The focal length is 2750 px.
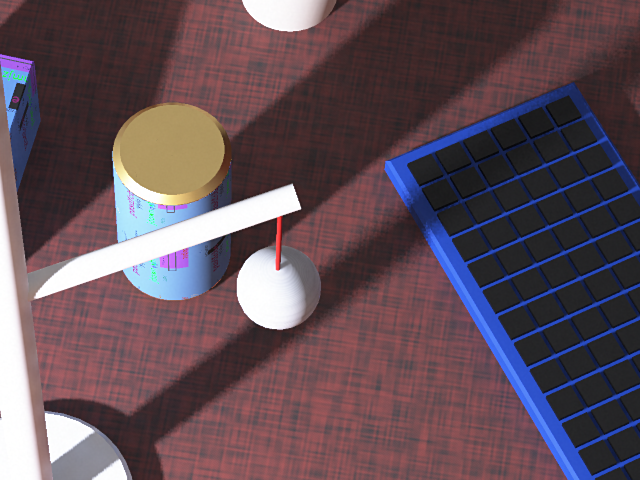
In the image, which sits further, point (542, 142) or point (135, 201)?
point (542, 142)

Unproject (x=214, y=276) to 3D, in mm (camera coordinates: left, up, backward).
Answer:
(62, -21, -1602)

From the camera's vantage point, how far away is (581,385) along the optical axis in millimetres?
1576

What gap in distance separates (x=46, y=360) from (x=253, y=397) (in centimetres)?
12.2

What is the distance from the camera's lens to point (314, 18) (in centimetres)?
169.6

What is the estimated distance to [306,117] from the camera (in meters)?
1.676

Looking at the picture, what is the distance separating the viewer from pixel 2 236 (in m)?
1.247

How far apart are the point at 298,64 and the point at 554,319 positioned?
23.6 centimetres

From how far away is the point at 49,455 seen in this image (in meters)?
1.481

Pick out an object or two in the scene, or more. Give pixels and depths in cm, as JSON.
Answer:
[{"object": "ball", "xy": [279, 288], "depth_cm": 137.4}]

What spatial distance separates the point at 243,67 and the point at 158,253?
39.6cm

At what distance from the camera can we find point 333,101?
1682 mm

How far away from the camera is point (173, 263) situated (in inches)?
61.70

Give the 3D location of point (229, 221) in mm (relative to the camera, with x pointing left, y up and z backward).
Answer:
(43, 9, -1311)

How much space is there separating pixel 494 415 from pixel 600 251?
0.396 feet

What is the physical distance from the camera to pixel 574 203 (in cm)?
163.4

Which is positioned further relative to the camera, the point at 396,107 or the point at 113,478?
the point at 396,107
